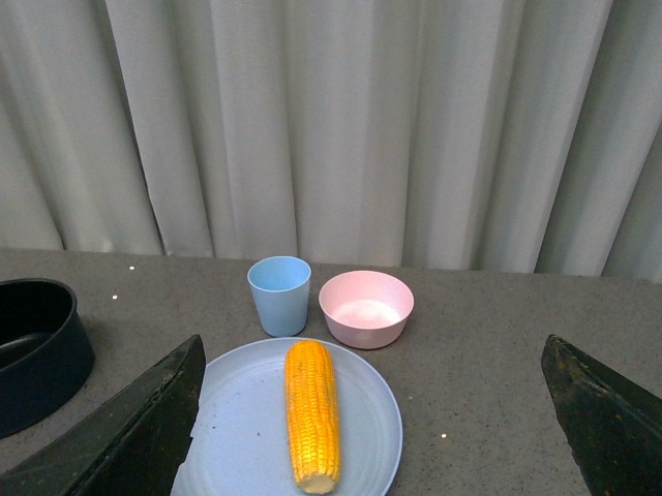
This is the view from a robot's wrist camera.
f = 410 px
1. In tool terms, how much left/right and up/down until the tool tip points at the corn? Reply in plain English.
For a straight-on approach to the corn, shift the end effector 2.7 cm to the left and 24.1 cm down.
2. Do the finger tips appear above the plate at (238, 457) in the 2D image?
Yes.
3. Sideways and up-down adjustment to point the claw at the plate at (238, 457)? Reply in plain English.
For the TCP to aim directly at the plate, the required in-plane correction is 9.6 cm to the left and 28.7 cm down.
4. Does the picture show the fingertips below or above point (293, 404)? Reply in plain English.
In the picture, the fingertips are above point (293, 404).
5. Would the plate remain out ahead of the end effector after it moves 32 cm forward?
No
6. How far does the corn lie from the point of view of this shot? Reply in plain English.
The image puts the corn at a depth of 38.2 cm.
